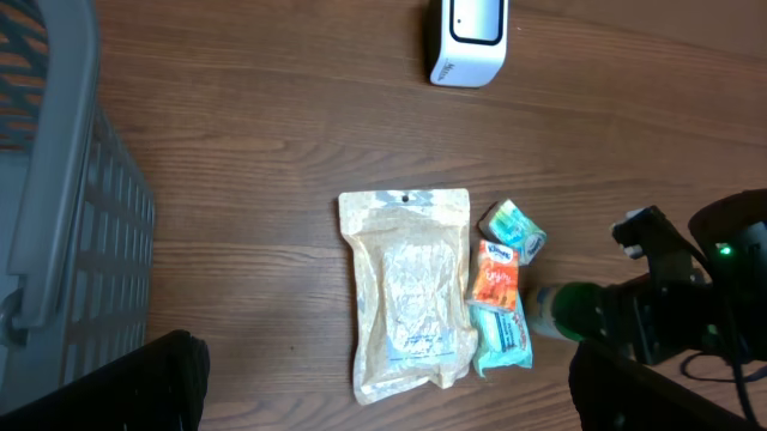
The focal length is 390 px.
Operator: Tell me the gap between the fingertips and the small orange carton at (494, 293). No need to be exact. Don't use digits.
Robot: Thirty-seven centimetres
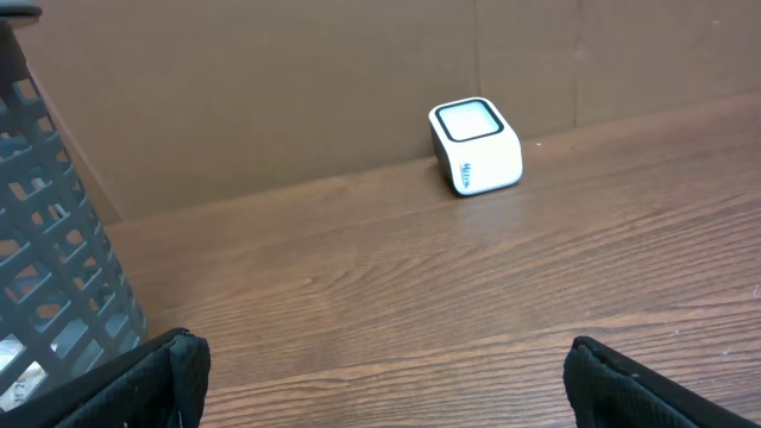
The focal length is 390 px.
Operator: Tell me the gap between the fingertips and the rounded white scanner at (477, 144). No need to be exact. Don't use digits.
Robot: Forty-one centimetres
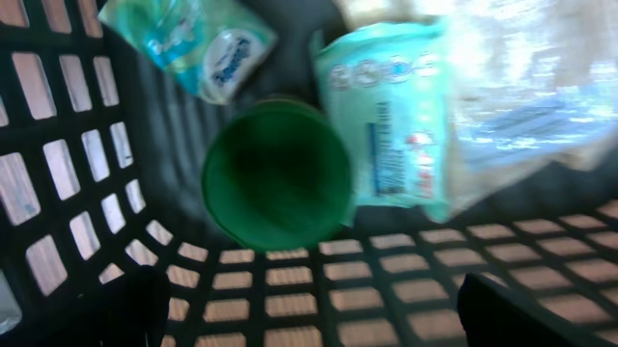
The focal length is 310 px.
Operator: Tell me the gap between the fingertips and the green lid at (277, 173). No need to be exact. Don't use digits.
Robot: Six centimetres
